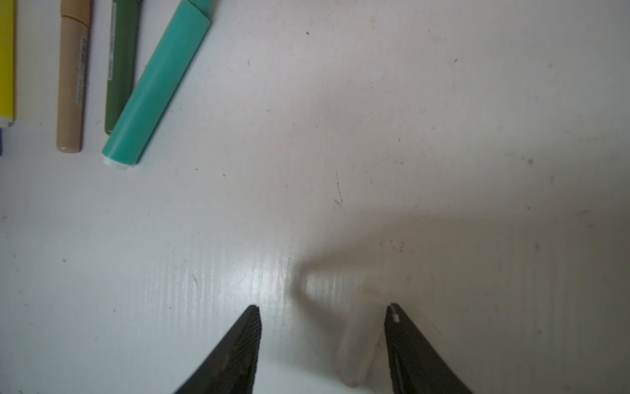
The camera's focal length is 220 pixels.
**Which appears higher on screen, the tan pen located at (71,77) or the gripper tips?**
the tan pen located at (71,77)

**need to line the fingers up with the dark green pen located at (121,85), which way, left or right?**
left

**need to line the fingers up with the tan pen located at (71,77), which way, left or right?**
left

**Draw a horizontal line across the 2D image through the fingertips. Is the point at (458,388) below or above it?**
below

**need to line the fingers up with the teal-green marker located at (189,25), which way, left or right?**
left

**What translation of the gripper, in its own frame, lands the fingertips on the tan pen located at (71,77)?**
16.2 cm left / 8.6 cm up / 9.4 cm forward

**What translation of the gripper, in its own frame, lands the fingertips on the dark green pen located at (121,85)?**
12.1 cm left / 8.3 cm up / 8.2 cm forward

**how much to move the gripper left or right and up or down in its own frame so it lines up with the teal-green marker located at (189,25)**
7.2 cm left / 11.0 cm up

